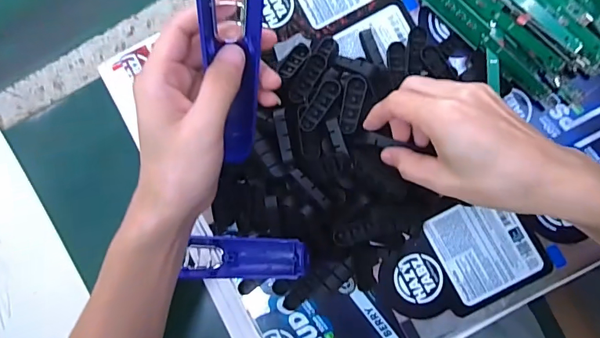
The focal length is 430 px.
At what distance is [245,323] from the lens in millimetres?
401

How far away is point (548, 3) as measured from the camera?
35.7cm

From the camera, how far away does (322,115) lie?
0.360 metres

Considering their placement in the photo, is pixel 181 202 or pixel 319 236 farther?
pixel 319 236

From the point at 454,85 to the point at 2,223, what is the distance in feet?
1.418

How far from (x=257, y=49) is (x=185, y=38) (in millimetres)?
46

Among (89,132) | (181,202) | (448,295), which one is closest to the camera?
(181,202)

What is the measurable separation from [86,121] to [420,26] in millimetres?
337

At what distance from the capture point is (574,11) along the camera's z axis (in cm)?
35.0

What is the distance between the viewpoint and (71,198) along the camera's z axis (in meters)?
0.430

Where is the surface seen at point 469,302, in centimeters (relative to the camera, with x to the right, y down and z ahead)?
(15.2, 12.0, 38.8)

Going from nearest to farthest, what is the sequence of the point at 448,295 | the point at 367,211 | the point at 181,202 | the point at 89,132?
1. the point at 181,202
2. the point at 367,211
3. the point at 448,295
4. the point at 89,132

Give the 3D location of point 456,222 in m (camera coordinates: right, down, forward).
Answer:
(0.142, 0.048, 0.394)

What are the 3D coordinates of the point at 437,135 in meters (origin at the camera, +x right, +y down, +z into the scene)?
(0.092, -0.023, 0.290)

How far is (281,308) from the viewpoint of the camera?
397mm

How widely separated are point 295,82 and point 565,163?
0.211 metres

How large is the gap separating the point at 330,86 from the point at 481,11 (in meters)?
0.147

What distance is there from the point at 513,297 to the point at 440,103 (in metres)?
0.211

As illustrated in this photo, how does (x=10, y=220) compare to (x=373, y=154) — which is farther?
(x=10, y=220)

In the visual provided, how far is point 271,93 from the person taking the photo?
0.304 m

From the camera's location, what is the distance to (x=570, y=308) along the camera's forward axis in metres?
0.821

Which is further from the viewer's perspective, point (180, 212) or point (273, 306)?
point (273, 306)

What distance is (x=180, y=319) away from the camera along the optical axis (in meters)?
0.417
